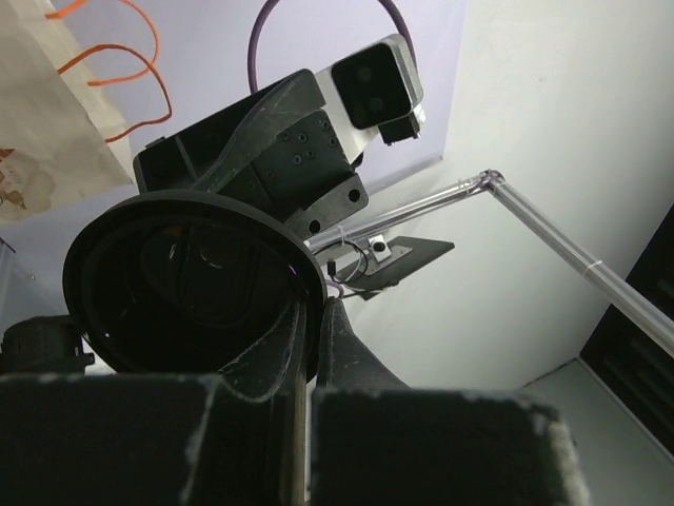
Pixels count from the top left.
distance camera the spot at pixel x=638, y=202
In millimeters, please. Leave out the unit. 1548
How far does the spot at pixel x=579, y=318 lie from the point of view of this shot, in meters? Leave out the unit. 2.059
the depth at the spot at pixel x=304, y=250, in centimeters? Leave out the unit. 13.5
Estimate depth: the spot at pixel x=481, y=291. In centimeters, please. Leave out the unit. 149.5
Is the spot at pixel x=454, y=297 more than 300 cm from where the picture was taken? No.
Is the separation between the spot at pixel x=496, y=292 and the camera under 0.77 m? No.
